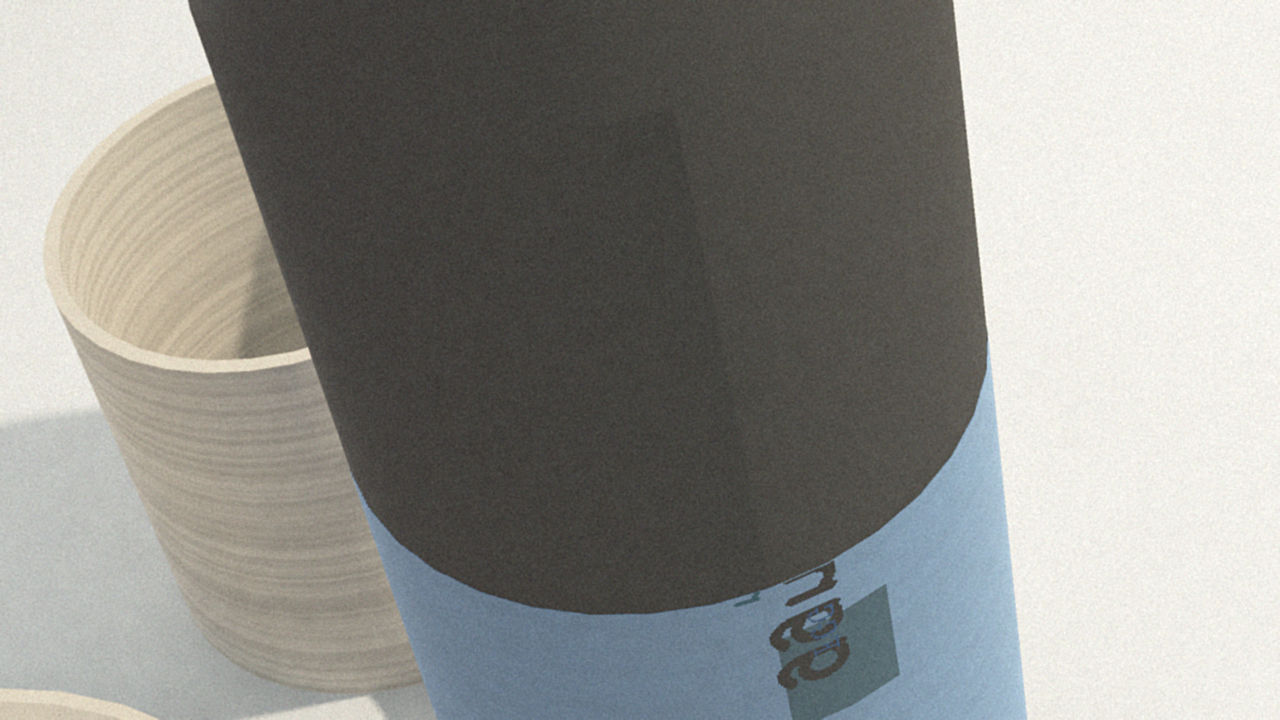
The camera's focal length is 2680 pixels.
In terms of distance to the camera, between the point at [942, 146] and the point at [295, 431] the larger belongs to the point at [295, 431].
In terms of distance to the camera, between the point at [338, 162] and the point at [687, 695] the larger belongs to the point at [687, 695].
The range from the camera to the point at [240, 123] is 304 millimeters.
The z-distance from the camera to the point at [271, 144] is 298 millimeters.
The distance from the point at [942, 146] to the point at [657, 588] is 64 millimeters.
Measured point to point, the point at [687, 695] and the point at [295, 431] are 157 millimeters apart.
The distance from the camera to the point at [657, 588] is 327 millimeters.
